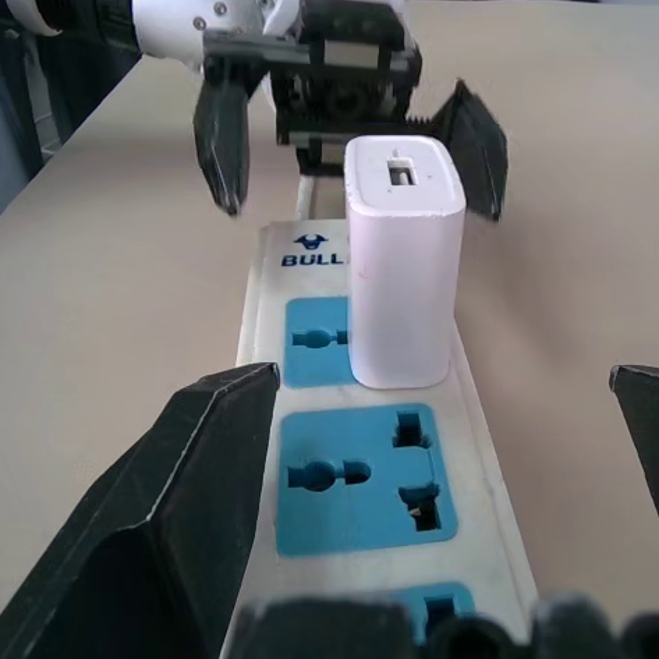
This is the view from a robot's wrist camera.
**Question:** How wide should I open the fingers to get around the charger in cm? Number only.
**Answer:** 2.4

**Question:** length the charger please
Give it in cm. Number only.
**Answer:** 6.2

